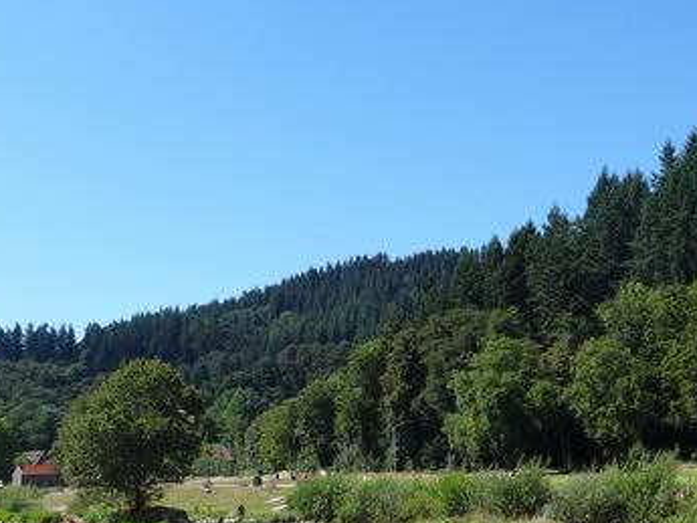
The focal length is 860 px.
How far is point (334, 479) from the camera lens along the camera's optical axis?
58.8m

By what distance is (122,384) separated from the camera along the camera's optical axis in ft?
215

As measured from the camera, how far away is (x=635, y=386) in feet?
248

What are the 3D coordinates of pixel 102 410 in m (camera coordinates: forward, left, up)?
(63.14, 17.95, -11.08)

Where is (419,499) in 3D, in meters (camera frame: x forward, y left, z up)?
(49.49, -4.20, -14.17)

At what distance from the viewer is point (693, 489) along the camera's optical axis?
35.9 m

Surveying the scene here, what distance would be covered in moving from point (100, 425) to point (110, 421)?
2.45 ft

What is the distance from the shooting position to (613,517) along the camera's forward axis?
37478 millimetres

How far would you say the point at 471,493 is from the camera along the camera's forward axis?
147 ft

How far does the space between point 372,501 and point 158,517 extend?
18471mm

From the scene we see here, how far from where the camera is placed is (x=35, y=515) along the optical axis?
75.3m

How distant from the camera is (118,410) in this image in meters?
62.8

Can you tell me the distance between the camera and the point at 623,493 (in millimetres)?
37092

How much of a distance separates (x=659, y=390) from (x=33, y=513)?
190ft

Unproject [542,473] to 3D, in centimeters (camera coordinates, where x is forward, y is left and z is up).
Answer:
(4413, -1032, -1131)

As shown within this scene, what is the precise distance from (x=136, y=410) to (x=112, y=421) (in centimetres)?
209

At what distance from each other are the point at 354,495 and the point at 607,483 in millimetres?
22055

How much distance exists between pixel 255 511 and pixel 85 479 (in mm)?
13630
